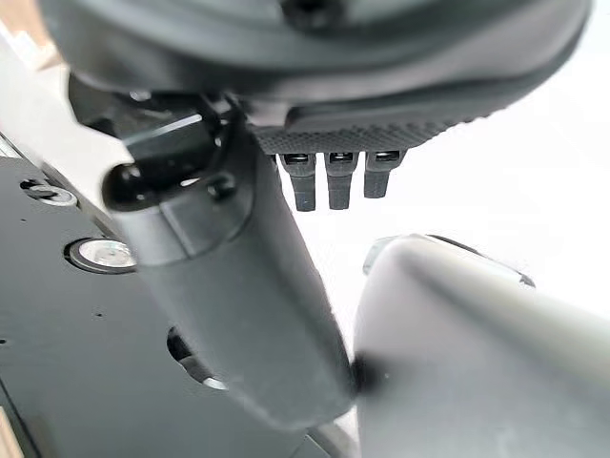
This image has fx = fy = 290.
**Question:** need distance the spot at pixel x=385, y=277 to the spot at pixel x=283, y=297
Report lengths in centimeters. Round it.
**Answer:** 7 centimeters

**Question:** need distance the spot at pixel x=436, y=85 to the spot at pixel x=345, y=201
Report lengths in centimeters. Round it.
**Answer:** 10 centimeters

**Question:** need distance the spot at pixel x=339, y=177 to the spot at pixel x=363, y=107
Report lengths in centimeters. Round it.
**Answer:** 7 centimeters

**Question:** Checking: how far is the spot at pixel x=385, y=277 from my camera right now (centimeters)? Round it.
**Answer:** 13 centimeters

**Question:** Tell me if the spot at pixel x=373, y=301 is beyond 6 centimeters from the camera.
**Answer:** Yes

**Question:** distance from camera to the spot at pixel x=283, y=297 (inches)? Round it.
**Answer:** 3 inches

